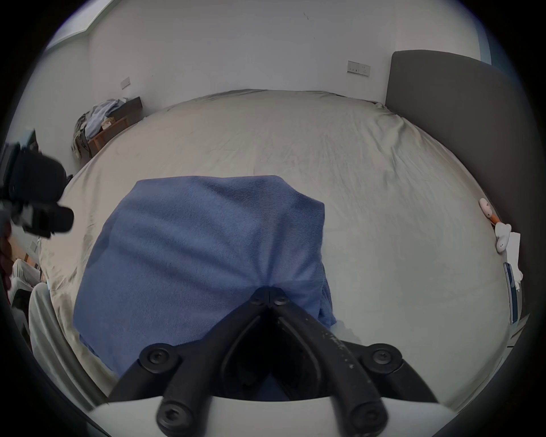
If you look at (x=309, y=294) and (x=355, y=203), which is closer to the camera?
(x=309, y=294)

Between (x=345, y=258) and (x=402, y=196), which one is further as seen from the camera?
(x=402, y=196)

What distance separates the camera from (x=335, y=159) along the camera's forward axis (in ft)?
0.795

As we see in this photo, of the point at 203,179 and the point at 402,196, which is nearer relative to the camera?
the point at 203,179

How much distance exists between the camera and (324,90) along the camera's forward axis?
0.915 m

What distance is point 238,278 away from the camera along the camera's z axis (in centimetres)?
10.4

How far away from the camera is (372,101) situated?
0.876 meters

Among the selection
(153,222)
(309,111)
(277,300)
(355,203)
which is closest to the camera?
(277,300)

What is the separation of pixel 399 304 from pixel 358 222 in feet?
0.316

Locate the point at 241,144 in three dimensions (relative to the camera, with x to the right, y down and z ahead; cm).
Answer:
(-6.0, -14.2, 28.4)

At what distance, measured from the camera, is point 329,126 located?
0.353m

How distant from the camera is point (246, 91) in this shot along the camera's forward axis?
920 mm

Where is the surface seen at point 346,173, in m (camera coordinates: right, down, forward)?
(0.109, -0.067, 0.217)

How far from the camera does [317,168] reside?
8.84 inches

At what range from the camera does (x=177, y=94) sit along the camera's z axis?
0.995 m

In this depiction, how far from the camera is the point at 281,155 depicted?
0.251 metres

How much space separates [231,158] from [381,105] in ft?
4.071

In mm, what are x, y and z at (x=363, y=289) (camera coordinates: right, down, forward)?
(78, 61, 117)

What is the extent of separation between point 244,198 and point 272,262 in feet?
0.158

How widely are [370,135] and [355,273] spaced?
38.0 cm

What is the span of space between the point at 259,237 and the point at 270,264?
0.019 metres

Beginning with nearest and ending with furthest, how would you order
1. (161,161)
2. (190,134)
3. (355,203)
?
(355,203), (161,161), (190,134)

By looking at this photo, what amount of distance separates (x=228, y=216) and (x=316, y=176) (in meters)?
0.149
